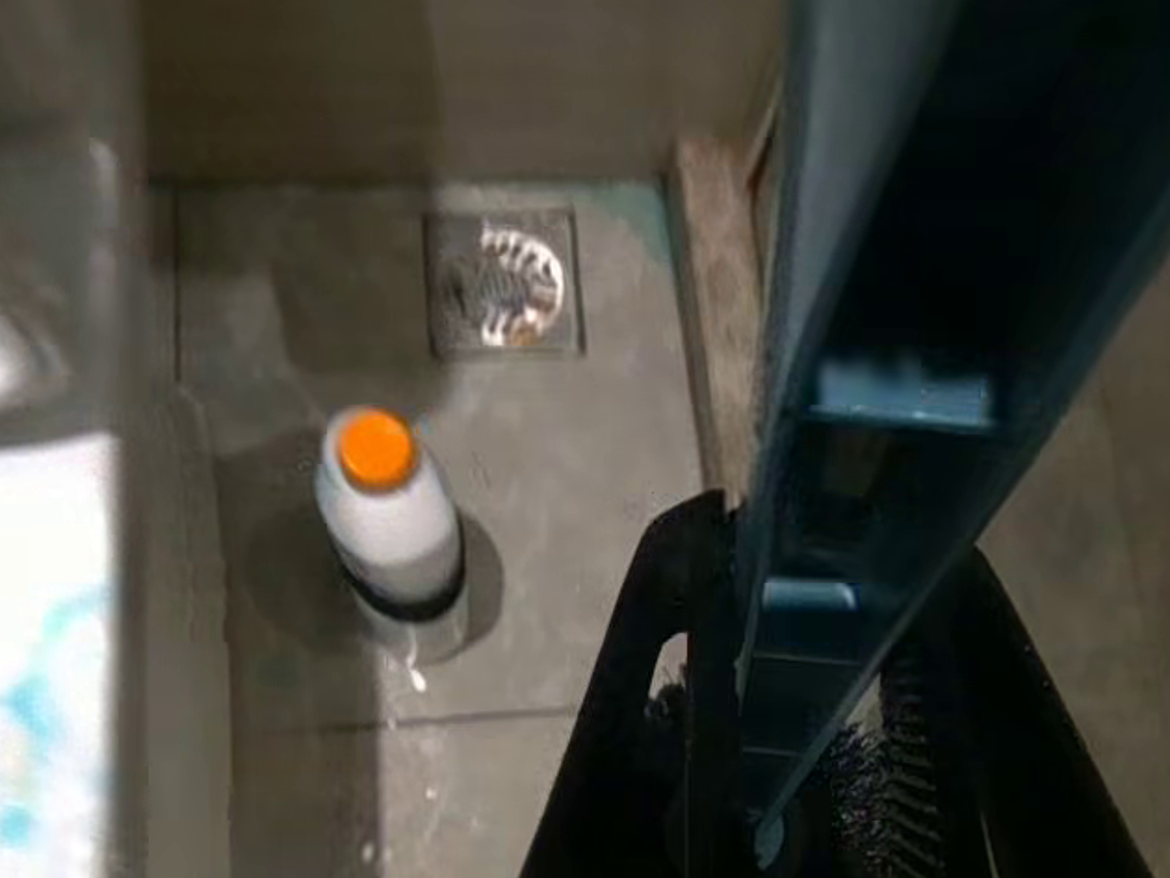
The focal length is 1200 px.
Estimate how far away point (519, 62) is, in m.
0.631
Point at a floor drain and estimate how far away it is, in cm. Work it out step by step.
Location: (504, 281)
Opposite edges: (427, 286), (577, 279)
Size in pixels = √((577 − 427)² + (286 − 279)²) = 150 px
Real size ≈ 9.6 cm
Distance from the camera = focal length × real size / size in pixels = 1200 × 9.6 / 150 = 76.8 cm
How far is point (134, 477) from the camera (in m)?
0.327
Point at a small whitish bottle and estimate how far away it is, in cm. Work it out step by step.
Location: (389, 524)
Opposite edges: (331, 541), (446, 487)
Size in pixels = √((446 − 331)² + (541 − 487)²) = 127 px
Real size ≈ 5.7 cm
Distance from the camera = focal length × real size / size in pixels = 1200 × 5.7 / 127 = 53.9 cm
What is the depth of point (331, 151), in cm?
68.7
